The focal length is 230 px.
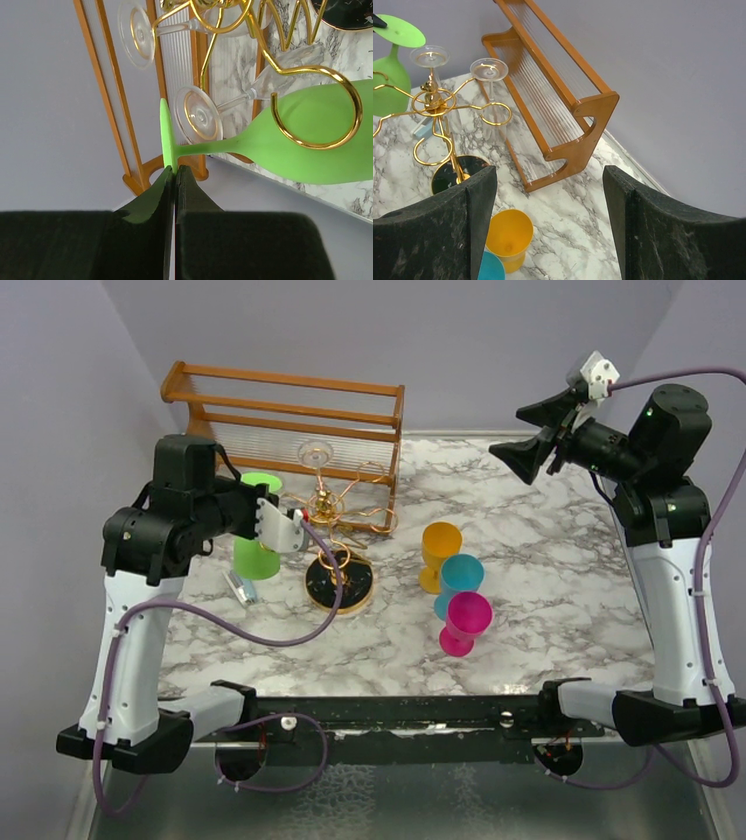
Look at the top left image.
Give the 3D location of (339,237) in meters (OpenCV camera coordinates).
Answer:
(0.310, 0.194, 0.464)

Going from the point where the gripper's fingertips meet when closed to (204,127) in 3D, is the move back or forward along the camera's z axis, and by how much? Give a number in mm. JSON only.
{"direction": "forward", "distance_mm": 68}

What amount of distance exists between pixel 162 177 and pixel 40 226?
86 mm

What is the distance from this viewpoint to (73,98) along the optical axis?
561mm

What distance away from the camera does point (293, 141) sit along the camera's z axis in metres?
0.147

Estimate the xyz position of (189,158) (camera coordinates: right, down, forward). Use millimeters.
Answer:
(1, 42, 605)

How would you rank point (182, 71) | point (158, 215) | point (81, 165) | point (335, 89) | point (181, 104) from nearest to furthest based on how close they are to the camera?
point (158, 215) → point (335, 89) → point (181, 104) → point (182, 71) → point (81, 165)

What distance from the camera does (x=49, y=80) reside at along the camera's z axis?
52.0cm

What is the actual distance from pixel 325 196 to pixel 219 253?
56.1 centimetres

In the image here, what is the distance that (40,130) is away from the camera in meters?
0.533

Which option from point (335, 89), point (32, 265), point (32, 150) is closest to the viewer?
point (32, 265)

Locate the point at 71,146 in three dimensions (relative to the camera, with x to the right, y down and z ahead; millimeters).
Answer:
(-303, 9, 584)

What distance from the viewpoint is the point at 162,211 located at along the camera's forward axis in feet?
0.264

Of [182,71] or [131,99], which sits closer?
[182,71]

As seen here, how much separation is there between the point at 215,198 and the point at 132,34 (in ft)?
1.639

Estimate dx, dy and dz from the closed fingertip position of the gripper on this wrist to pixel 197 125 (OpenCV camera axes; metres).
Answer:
(0.016, -0.036, 0.073)

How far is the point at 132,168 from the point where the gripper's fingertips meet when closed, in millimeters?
423

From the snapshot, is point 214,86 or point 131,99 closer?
point 131,99

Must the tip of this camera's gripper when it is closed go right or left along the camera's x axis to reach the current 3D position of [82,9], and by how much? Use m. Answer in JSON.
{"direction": "left", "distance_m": 0.162}

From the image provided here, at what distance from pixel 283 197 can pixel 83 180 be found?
1.757ft

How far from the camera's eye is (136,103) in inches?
22.88

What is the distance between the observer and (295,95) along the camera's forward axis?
0.163 meters

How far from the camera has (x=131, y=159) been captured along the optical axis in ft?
1.750

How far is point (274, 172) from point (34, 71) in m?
0.551

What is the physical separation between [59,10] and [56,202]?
18.00 inches

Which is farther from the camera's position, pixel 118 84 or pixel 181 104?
pixel 118 84

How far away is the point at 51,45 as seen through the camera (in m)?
0.505
